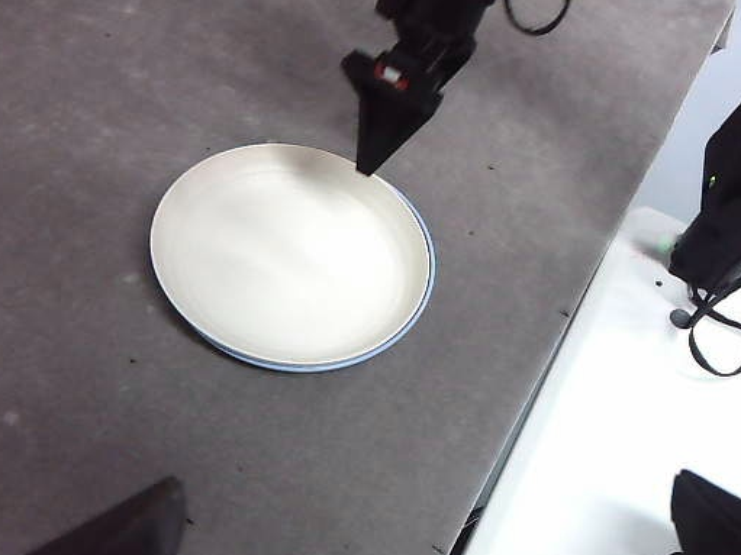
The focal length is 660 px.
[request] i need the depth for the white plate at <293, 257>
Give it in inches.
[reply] About 20 in.
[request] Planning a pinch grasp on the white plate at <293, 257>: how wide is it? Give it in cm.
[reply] About 21 cm.
